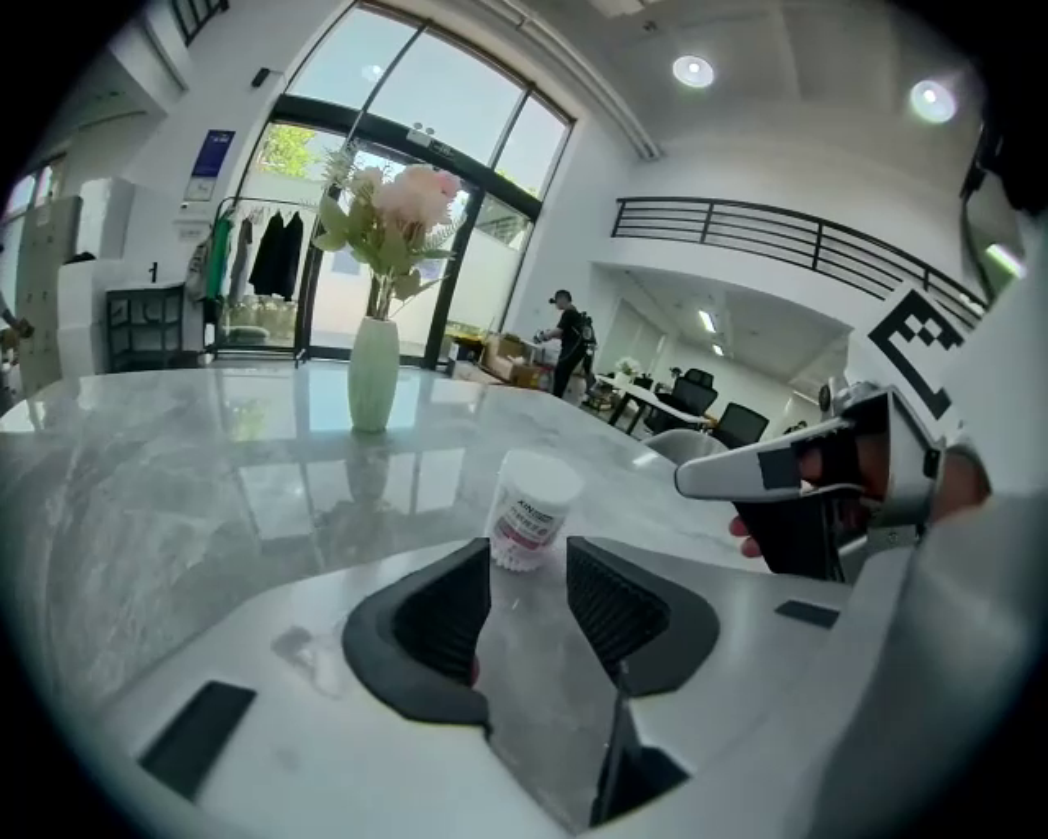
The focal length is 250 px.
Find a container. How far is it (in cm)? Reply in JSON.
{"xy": [534, 508], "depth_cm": 14.0}
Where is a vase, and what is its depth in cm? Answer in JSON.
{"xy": [374, 374], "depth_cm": 23.1}
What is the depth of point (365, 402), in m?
0.237
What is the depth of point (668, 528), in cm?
26.1
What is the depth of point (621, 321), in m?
4.899
